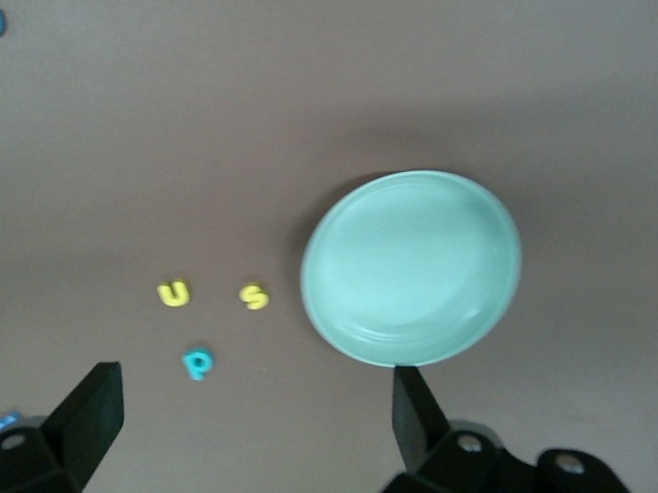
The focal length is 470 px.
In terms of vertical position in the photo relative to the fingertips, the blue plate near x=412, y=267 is further up.
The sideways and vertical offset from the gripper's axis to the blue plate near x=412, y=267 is 126 mm to the right and 31 mm down.
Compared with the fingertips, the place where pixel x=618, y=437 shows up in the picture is lower.
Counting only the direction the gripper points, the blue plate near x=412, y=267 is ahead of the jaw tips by 276 mm.
